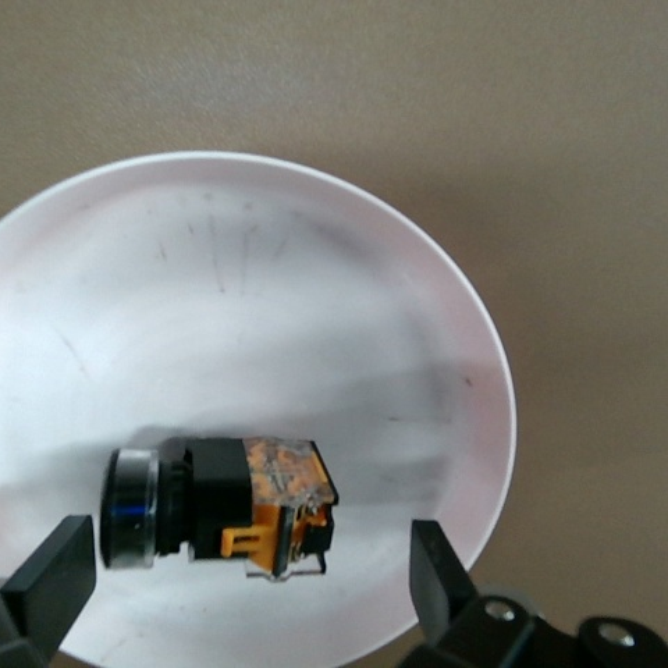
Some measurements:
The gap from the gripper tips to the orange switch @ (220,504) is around 1.9 centimeters.
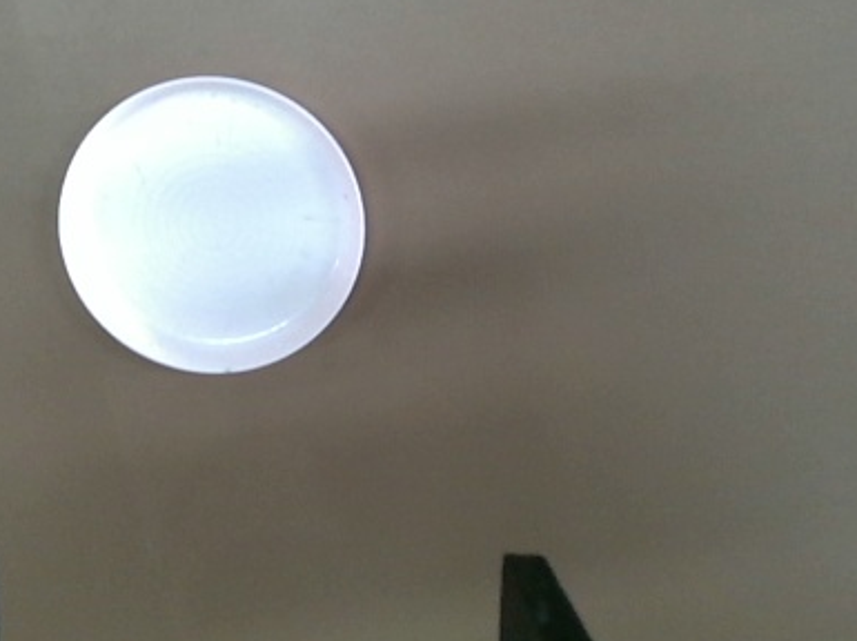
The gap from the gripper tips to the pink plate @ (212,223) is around 38.5 centimeters.
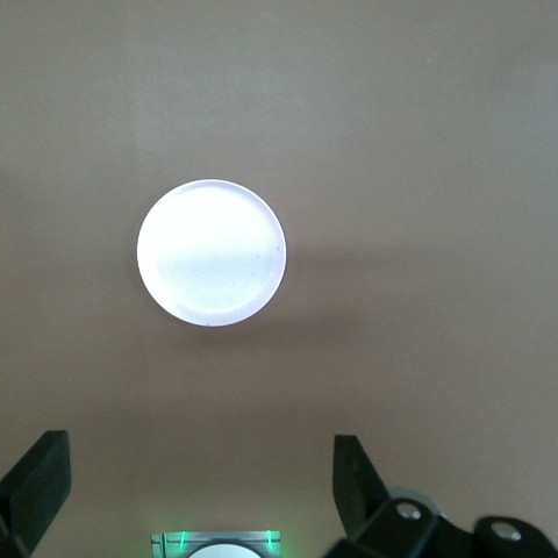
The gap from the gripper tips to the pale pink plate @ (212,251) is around 42.2 centimeters.
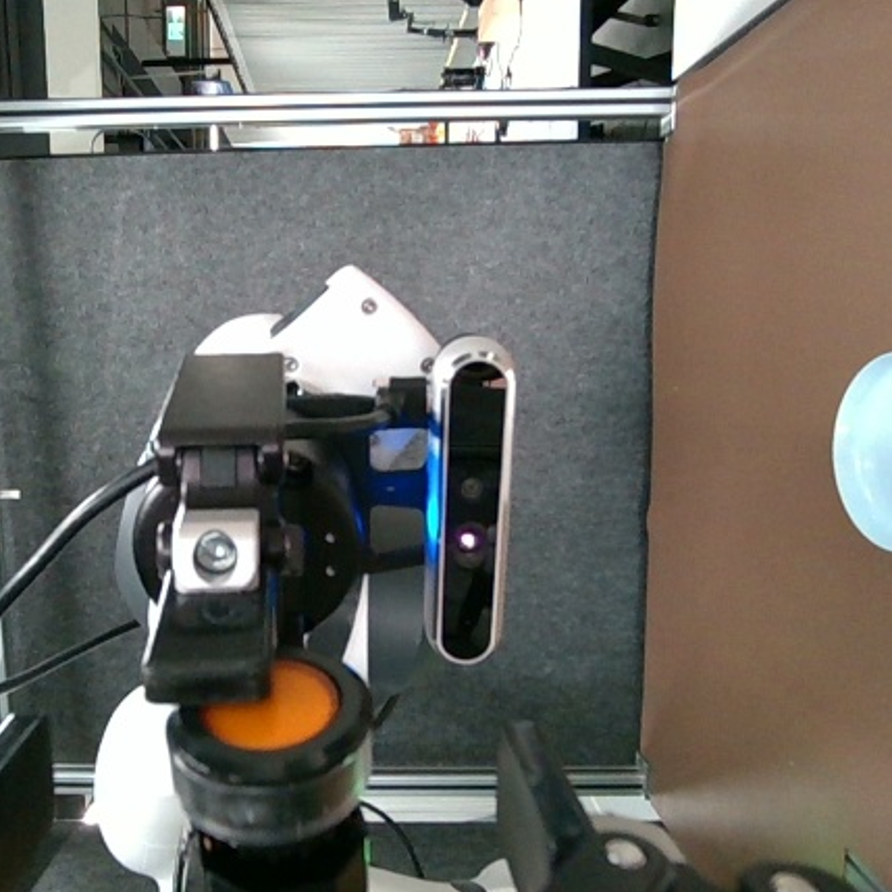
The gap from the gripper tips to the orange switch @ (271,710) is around 1.6 centimeters.
